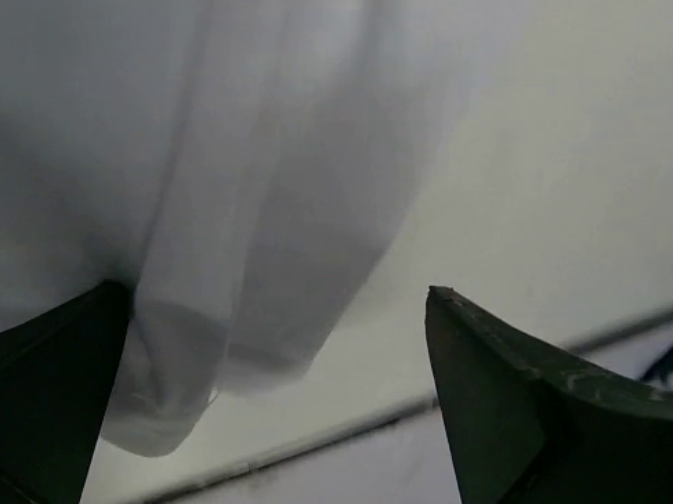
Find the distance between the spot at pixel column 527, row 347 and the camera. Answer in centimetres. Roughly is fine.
10 centimetres.

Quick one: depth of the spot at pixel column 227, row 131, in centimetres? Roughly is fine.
13 centimetres.

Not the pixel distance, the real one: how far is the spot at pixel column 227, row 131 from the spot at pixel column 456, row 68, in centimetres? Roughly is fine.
6 centimetres.

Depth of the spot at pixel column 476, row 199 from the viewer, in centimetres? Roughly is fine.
19 centimetres.

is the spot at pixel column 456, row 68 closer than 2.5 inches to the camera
No.

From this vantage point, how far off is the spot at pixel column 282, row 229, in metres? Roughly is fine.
0.16 metres.

